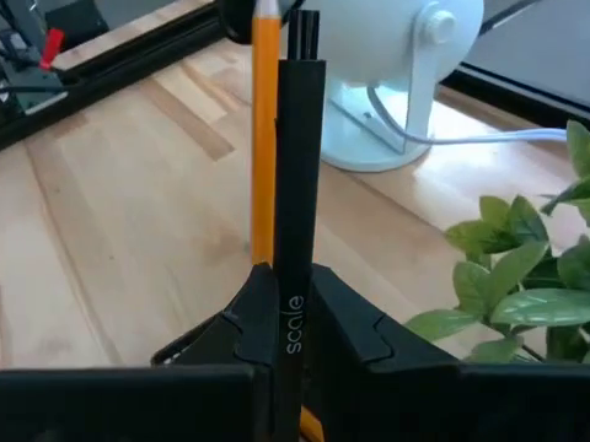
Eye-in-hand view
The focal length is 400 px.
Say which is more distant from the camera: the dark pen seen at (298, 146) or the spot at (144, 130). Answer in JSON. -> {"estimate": "spot at (144, 130)"}
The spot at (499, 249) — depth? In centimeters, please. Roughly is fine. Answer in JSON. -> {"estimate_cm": 16}
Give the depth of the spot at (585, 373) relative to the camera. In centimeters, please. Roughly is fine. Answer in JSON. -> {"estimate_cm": 4}
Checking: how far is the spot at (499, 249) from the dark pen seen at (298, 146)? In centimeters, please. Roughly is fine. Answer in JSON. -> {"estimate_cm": 11}
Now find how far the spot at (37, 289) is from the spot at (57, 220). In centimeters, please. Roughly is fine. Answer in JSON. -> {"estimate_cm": 7}
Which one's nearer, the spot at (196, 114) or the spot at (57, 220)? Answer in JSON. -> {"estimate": "spot at (57, 220)"}
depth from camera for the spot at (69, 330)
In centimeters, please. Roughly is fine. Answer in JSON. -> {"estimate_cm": 26}
